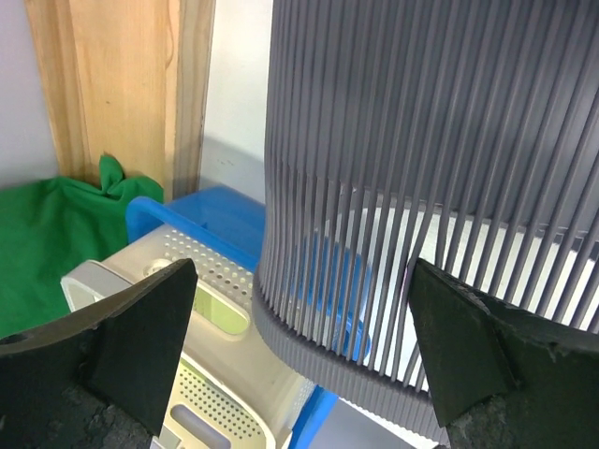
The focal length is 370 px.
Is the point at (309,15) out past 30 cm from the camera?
no
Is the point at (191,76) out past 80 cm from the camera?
no
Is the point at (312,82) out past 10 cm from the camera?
yes
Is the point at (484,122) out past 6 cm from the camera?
yes
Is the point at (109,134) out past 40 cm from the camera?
yes
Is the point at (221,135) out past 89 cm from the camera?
no
